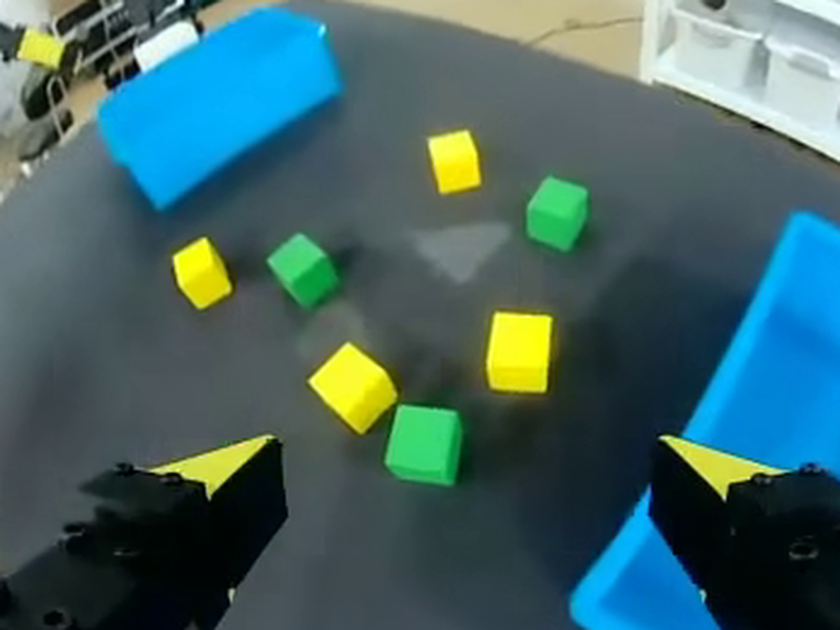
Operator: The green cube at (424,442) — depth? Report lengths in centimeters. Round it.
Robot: 22 centimeters
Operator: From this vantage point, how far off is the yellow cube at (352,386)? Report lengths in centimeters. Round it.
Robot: 25 centimeters
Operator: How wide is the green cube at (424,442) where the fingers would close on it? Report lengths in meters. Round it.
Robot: 0.03 meters
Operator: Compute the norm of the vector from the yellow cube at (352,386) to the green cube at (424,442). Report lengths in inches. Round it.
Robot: 2 inches
